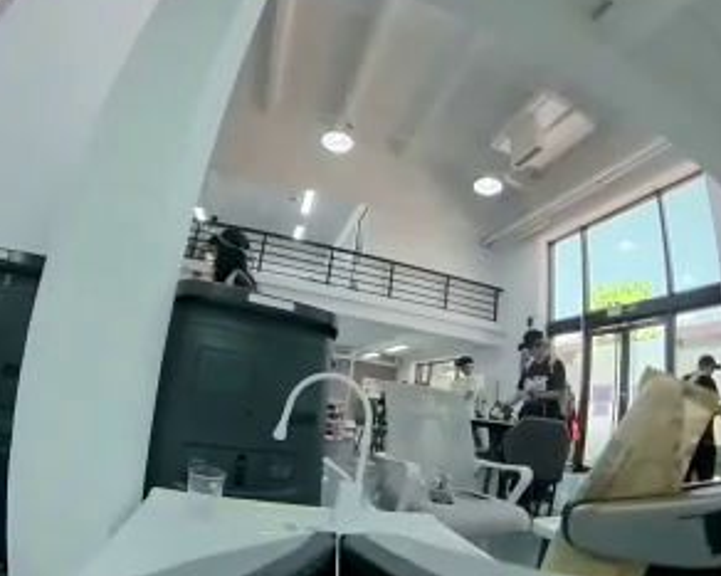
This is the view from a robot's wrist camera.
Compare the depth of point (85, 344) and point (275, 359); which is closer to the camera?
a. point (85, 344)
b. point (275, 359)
a
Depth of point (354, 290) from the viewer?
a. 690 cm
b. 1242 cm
a
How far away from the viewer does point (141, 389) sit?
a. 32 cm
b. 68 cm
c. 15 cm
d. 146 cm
b
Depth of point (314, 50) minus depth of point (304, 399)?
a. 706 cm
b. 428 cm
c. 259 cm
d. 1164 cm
b
